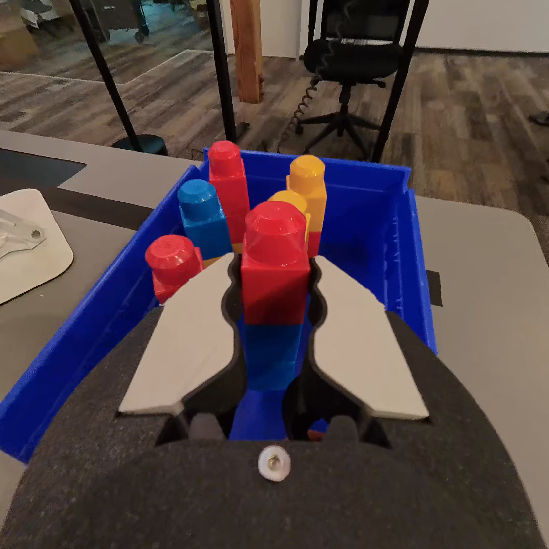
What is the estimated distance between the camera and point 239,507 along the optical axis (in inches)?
1.68

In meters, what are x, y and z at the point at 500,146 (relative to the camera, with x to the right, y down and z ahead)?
(1.603, -0.901, 1.905)

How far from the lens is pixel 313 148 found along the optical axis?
194.3 centimetres

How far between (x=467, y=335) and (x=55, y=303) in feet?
1.42

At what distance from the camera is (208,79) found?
2875mm

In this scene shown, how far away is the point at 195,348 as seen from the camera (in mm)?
76

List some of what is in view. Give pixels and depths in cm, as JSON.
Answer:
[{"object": "red block", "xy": [274, 272], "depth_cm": 11.7}, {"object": "wooden post", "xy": [245, 34], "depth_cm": 207.8}, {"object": "office chair", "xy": [349, 51], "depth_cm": 145.6}, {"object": "blue bin", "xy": [60, 334], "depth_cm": 15.4}]

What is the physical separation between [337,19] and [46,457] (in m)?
2.24

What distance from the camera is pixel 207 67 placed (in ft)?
10.29

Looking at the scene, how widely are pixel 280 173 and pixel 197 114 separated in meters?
2.52

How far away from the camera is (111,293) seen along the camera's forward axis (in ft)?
0.61

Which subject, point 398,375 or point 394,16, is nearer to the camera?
point 398,375

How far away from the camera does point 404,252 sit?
210mm

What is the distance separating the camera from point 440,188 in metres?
1.62

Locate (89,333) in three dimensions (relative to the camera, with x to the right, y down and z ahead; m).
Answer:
(-0.121, 0.039, 0.171)

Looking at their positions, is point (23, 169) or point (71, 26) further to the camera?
point (71, 26)

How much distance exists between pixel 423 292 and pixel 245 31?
105.68 inches

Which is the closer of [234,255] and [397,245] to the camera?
[234,255]
